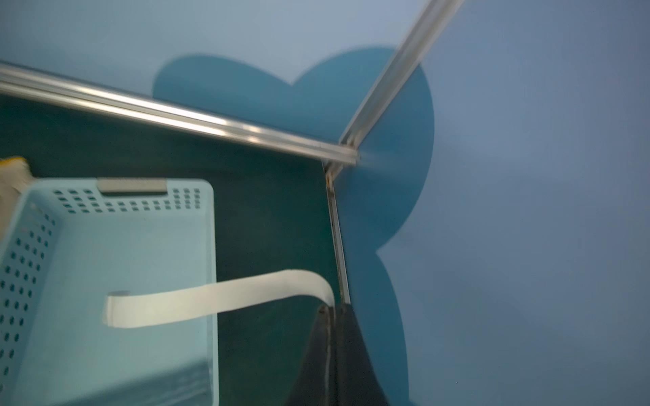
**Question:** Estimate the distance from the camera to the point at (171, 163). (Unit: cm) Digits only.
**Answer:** 47.5

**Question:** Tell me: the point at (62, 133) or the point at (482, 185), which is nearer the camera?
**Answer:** point at (482, 185)

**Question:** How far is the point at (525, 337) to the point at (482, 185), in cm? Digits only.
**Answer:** 15.7

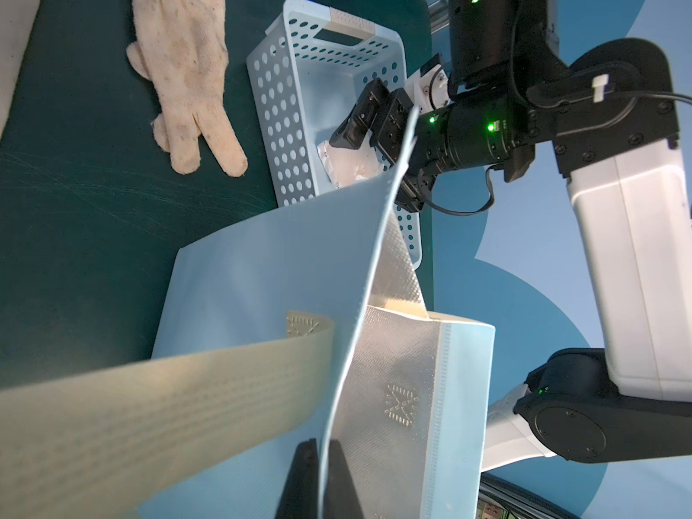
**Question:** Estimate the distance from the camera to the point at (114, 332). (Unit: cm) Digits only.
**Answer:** 23.8

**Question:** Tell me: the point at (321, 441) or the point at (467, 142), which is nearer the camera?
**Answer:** point at (321, 441)

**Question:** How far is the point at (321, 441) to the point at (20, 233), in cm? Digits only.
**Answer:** 26.4

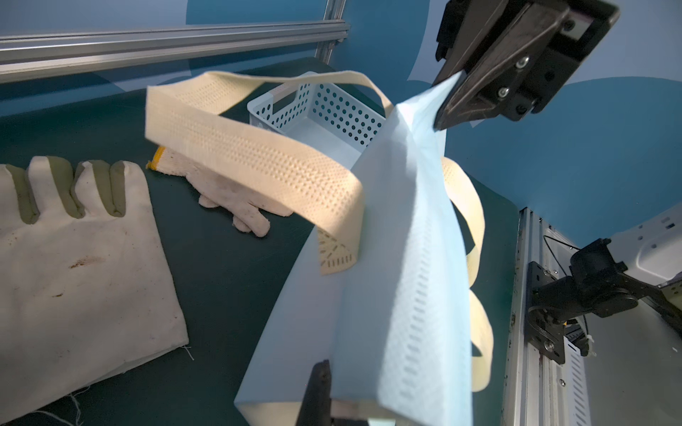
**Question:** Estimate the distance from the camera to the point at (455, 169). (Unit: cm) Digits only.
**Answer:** 14.9

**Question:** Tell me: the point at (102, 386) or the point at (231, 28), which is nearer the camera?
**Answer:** point at (102, 386)

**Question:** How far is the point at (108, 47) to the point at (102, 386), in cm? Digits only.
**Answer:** 37.8

